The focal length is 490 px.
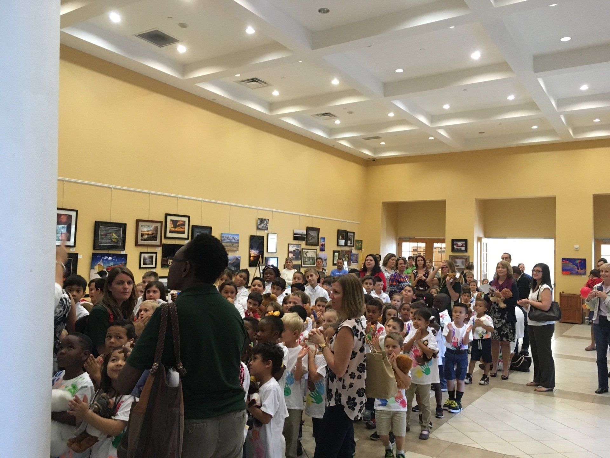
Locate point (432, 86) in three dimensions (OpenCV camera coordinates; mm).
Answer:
(3079, -3439, 11688)

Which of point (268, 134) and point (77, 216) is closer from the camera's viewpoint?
point (77, 216)

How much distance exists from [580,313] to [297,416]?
559 inches

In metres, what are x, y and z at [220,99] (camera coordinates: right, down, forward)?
(-2.12, -3.25, 12.20)

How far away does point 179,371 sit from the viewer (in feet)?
6.59

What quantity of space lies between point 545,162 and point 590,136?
5.15 feet

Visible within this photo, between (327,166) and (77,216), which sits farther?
(327,166)

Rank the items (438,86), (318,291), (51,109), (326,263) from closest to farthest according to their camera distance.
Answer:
(51,109) < (318,291) < (438,86) < (326,263)

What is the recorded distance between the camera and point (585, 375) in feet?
27.2

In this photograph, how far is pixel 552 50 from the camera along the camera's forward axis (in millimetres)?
10148

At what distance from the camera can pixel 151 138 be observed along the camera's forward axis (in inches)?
424

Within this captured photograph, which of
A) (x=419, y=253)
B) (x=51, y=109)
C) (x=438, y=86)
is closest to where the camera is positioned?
(x=51, y=109)

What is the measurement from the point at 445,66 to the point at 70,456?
423 inches

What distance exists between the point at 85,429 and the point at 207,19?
8.02 metres

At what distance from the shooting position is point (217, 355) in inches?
83.4

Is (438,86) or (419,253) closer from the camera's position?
(438,86)

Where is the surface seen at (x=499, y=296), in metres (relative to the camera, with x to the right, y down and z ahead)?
(3.18, 1.10, 7.93)

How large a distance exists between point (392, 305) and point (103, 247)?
20.9 ft

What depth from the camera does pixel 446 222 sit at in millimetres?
17922

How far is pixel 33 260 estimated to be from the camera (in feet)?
5.91

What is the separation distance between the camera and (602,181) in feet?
50.6

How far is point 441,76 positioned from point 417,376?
8433mm

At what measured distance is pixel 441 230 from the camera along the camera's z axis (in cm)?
2022
